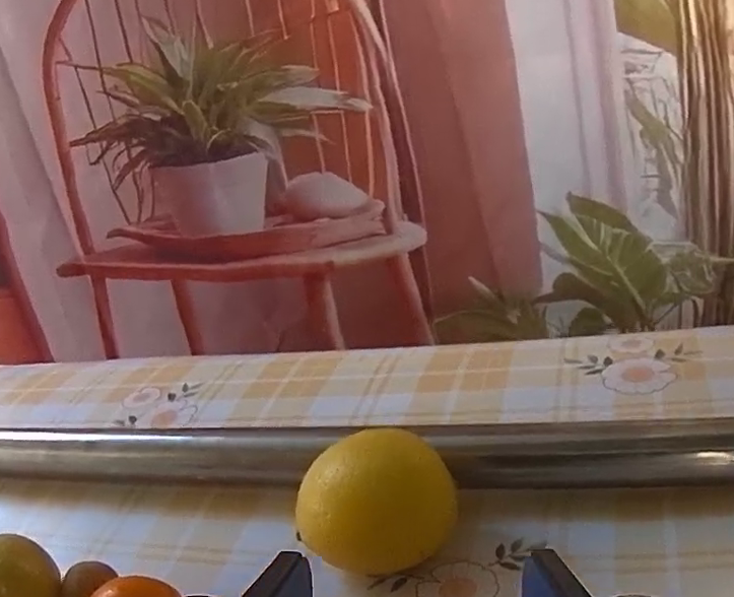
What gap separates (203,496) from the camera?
355 mm

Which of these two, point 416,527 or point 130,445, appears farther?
point 130,445

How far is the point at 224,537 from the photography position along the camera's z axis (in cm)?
32.5

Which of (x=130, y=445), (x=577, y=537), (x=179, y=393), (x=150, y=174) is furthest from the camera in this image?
(x=150, y=174)

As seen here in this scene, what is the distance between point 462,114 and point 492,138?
36mm

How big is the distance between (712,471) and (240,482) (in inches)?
8.37

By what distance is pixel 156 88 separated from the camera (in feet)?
2.483

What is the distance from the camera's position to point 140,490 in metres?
0.369

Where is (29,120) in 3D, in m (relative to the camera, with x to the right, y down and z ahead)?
(-0.399, -0.218, 0.823)

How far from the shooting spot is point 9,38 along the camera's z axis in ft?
2.560

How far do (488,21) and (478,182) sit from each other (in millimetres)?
155

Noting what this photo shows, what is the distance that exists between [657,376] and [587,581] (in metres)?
0.151

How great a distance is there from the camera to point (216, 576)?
303 millimetres

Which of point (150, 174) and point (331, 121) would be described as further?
point (150, 174)

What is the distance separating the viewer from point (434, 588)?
0.273 meters

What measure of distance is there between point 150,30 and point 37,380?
384 millimetres

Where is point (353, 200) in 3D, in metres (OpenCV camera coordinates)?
(-0.014, -0.097, 0.753)

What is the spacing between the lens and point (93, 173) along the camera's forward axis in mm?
832

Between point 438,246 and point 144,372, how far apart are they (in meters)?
0.346

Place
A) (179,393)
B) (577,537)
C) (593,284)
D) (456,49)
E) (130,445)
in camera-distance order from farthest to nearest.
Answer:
(593,284)
(456,49)
(179,393)
(130,445)
(577,537)

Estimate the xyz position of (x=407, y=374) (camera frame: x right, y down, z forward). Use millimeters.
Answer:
(23, 43, 429)

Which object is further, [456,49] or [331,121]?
[331,121]

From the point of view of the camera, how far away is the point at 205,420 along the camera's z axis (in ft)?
1.391
